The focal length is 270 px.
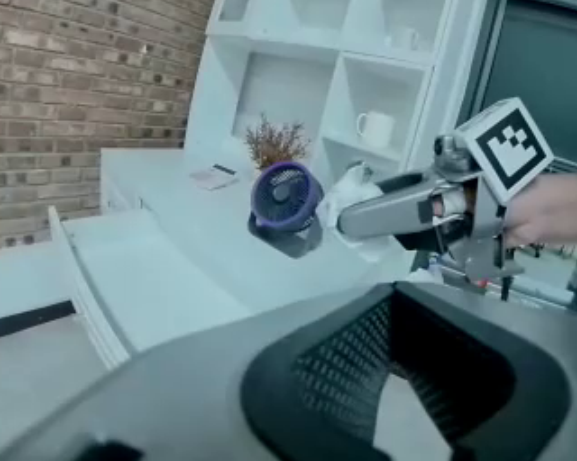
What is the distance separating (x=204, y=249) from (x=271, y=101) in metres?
0.873

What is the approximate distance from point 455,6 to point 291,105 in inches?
32.76

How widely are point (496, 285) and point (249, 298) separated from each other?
1.186m

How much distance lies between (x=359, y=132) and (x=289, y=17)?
65.7 cm

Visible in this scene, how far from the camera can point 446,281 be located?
1180 millimetres

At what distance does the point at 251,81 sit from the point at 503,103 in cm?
134.4

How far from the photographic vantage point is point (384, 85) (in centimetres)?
82.8

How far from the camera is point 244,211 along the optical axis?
0.813 metres

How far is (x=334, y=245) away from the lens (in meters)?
0.712

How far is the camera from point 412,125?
23.35 inches

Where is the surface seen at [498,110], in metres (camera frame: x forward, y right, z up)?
(0.155, 0.161, 0.089)

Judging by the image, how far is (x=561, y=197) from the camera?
167mm

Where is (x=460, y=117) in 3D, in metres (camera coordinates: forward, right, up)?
(0.946, 0.733, 0.472)

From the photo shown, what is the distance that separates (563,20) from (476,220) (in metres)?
1.415

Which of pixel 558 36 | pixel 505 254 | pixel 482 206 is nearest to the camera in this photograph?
pixel 482 206

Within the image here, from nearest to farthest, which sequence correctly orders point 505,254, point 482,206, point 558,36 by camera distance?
point 482,206
point 505,254
point 558,36

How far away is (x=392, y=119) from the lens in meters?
0.681

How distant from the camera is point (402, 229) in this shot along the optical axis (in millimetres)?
205

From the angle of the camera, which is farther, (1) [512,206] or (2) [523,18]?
(2) [523,18]

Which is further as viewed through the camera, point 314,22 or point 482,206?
point 314,22

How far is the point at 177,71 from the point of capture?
116.0 cm

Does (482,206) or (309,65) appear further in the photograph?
(309,65)

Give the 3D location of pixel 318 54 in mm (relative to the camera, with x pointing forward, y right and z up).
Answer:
(848, 74, 621)
